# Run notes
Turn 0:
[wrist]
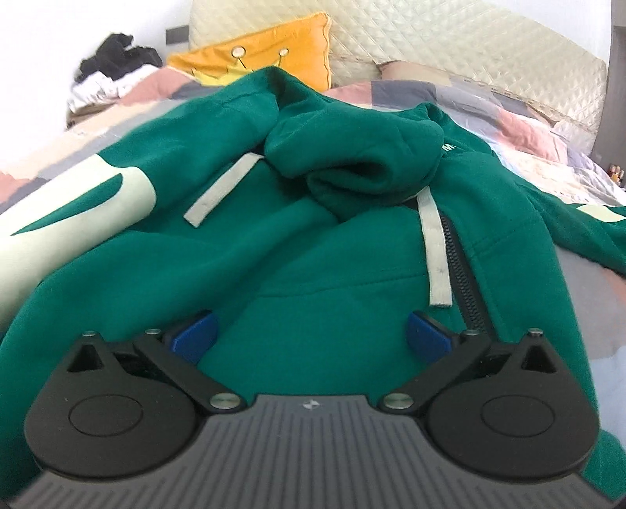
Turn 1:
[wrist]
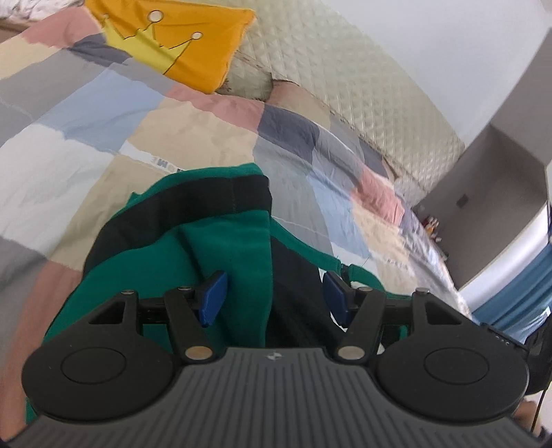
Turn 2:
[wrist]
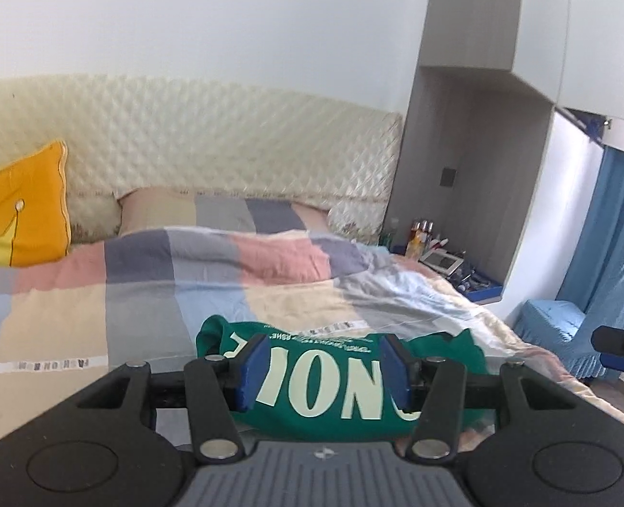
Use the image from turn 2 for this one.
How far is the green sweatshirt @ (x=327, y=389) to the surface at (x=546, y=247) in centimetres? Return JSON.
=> {"estimate_cm": 148.2}
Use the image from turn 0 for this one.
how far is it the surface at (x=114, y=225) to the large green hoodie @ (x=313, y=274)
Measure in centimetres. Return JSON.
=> {"estimate_cm": 12.5}
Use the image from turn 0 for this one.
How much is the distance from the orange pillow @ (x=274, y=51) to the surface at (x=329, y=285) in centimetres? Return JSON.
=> {"estimate_cm": 91.1}
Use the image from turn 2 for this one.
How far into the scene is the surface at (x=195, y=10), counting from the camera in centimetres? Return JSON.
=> {"estimate_cm": 96.4}
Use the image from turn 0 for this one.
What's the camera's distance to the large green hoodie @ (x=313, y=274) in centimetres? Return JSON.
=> {"estimate_cm": 16.7}
